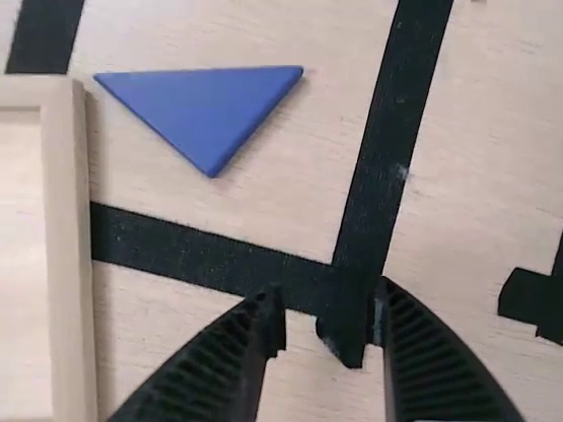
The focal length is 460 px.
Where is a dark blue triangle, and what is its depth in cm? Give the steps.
Location: (203, 107)
Endpoints: (198, 70), (202, 173)
Size in the image = sqrt((202 - 198)^2 + (173 - 70)^2) = 103 px
Physical size ≈ 3.3 cm
Distance = focal length * physical size / size in the image = 460 * 3.3 / 103 = 14.7 cm
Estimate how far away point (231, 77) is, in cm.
14.9
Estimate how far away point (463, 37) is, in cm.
16.3
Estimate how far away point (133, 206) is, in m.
0.15
